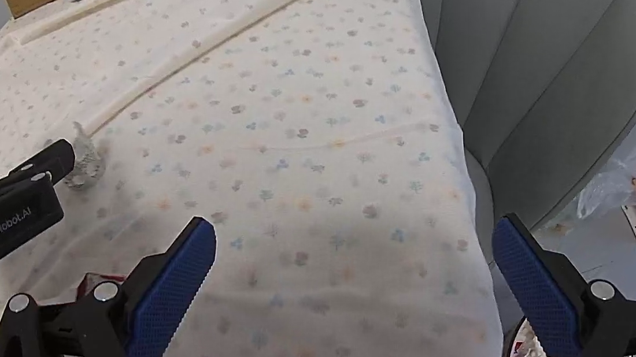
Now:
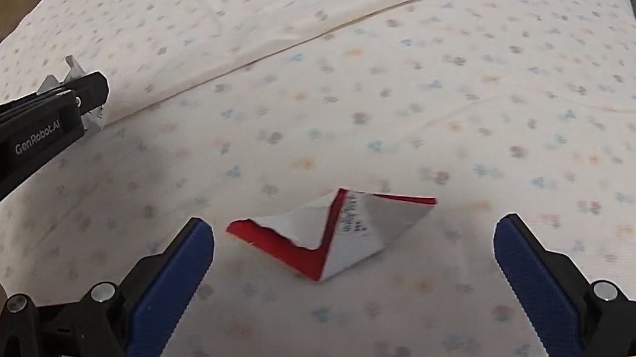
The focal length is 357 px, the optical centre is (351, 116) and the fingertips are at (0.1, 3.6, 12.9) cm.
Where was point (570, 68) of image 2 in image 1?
[295, 110]
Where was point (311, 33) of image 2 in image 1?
[76, 143]
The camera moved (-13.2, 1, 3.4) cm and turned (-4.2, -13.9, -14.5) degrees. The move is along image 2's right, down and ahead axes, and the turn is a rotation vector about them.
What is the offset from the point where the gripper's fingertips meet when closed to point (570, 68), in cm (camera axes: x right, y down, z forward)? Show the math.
In image 1: (295, 110)
Lens distortion: too large to triangulate
Estimated depth ≈ 21.9 cm
Right of the camera ≈ 15.7 cm
Down from the camera ≈ -3.5 cm
Offset = (right, down, depth) - fingertips = (15.7, -3.5, 21.9) - (0.1, 3.6, 12.9) = (15.6, -7.1, 9.0) cm
If I closed now, would that point be between the fingertips? no
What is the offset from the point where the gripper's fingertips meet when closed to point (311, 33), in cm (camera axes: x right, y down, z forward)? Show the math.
In image 1: (76, 143)
Lens distortion: too large to triangulate
Estimated depth ≈ 23.5 cm
Right of the camera ≈ -2.7 cm
Down from the camera ≈ -5.7 cm
Offset = (right, down, depth) - fingertips = (-2.7, -5.7, 23.5) - (0.1, 3.6, 12.9) = (-2.8, -9.3, 10.6) cm
If I closed now, would that point be between the fingertips? no
